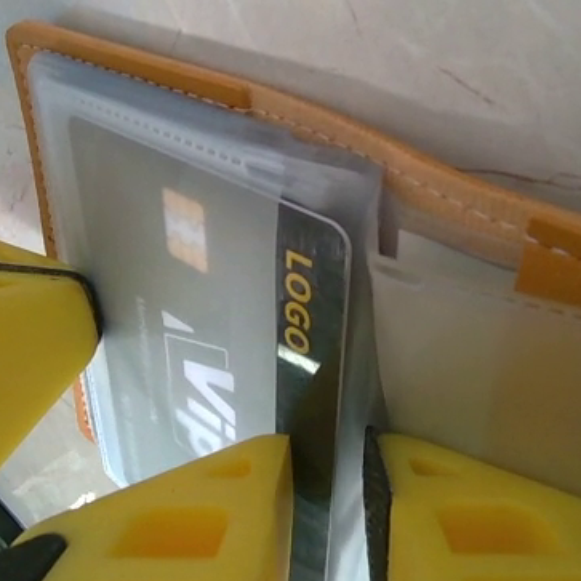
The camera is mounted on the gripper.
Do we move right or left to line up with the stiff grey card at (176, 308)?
Left

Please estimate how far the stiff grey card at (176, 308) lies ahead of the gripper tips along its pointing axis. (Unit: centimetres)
Approx. 1.5 cm

